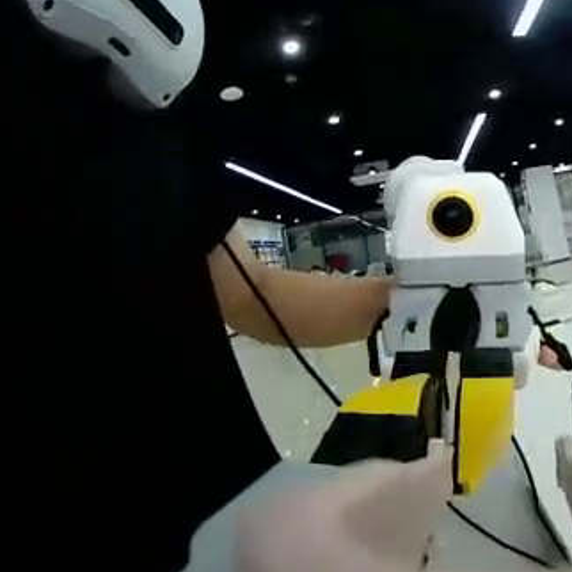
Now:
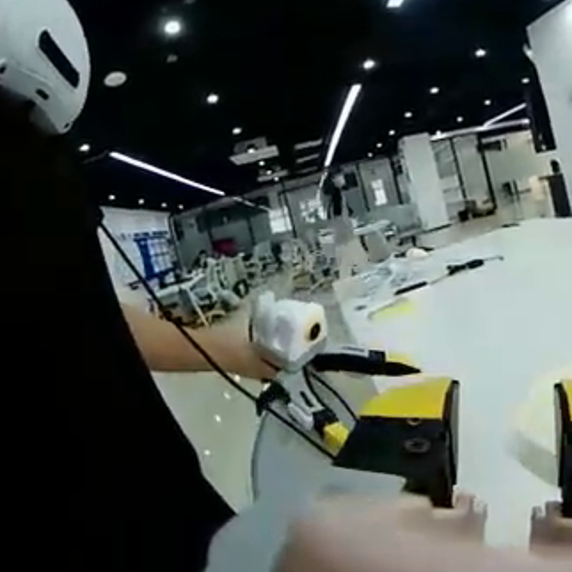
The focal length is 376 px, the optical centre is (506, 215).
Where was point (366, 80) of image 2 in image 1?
[491, 110]
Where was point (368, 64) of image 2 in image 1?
[494, 94]
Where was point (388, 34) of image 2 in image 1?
[513, 64]
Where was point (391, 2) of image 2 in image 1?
[517, 31]
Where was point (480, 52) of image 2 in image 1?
out of view
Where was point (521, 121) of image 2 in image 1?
out of view
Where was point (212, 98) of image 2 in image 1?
[333, 119]
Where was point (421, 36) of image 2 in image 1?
[547, 67]
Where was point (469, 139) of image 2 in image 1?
out of view
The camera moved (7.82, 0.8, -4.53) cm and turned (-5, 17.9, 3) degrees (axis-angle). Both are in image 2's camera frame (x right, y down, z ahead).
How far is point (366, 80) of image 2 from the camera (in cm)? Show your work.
Match in image 1: (491, 110)
Lens distortion: too large to triangulate
Depth by eye ~ 417.8 cm
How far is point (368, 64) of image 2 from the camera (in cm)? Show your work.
Match in image 1: (494, 94)
Lens distortion: too large to triangulate
Depth by eye ~ 374.5 cm
